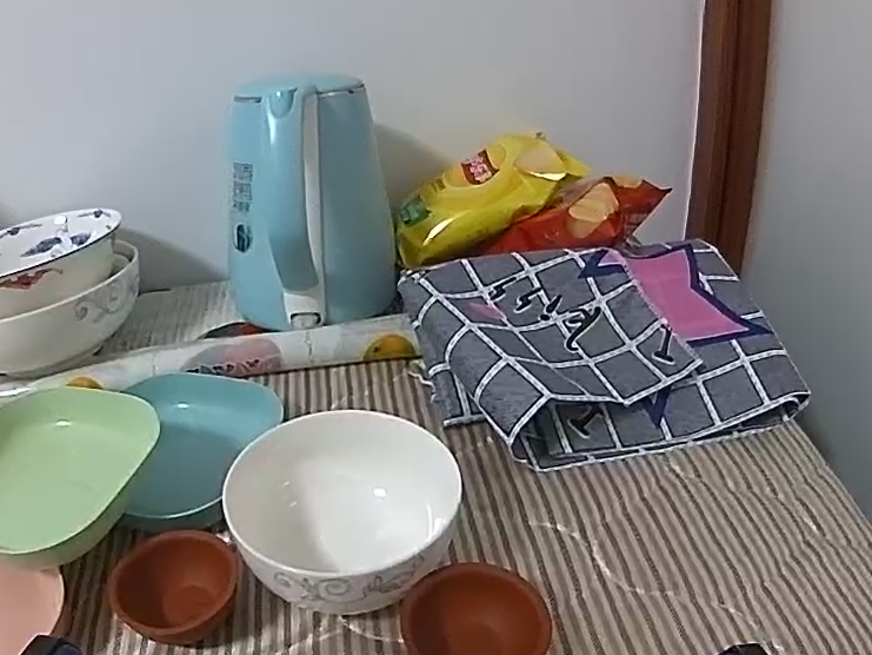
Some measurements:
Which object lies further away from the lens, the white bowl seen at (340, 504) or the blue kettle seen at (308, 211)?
My answer is the blue kettle.
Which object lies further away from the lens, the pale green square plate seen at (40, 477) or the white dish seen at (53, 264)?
My answer is the white dish.
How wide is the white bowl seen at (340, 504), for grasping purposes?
I'd put it at 11.9 centimeters.
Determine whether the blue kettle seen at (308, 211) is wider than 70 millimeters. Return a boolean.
True
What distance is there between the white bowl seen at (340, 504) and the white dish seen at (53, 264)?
Approximately 30.8 centimeters.
